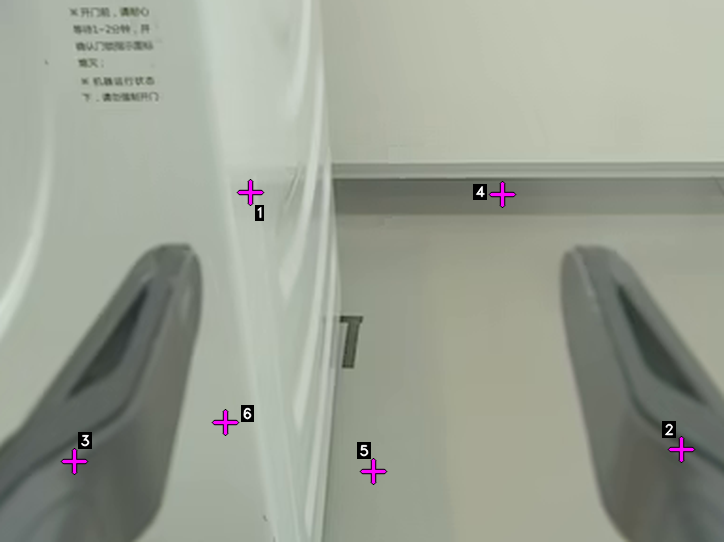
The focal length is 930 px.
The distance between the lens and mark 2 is 3.3 inches.
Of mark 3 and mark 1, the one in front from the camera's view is mark 3.
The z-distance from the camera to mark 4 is 46.1 inches.
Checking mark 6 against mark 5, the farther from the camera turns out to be mark 5.
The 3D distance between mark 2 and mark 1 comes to 12.6 inches.
